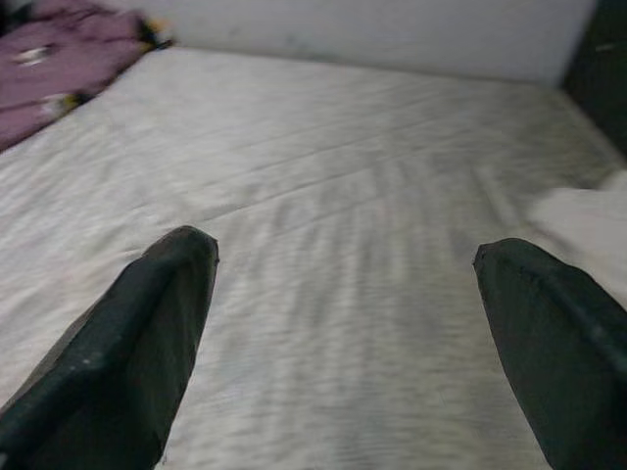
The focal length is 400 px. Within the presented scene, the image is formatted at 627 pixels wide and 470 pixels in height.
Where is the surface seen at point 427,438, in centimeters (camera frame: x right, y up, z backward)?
(12.1, -22.1, -42.5)

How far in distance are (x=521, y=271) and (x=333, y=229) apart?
589 mm

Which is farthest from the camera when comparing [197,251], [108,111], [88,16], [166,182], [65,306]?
[88,16]

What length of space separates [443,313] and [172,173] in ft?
1.819

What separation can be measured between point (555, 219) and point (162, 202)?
0.638 metres

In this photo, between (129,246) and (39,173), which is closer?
(129,246)

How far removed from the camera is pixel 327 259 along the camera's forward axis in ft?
2.021

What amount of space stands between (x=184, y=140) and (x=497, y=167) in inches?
26.74

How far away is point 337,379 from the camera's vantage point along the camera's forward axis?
0.469m

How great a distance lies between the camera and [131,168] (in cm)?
78.2

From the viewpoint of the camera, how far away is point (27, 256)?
0.597 meters

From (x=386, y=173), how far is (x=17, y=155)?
748 mm

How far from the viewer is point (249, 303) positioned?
54.7cm

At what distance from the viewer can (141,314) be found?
6.3cm

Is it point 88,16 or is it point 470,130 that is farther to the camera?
point 88,16

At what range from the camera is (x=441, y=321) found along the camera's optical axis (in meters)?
0.540

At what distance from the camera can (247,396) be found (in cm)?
44.9

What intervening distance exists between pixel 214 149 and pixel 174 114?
0.660 ft

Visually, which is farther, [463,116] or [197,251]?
[463,116]

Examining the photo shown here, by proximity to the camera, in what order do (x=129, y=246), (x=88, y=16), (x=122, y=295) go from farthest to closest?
(x=88, y=16) > (x=129, y=246) > (x=122, y=295)

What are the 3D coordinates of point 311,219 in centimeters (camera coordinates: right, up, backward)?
(-0.5, 2.0, -68.7)

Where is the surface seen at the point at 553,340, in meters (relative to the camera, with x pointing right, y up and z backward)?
(0.043, -0.019, -0.071)

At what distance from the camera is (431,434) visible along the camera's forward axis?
1.402 feet
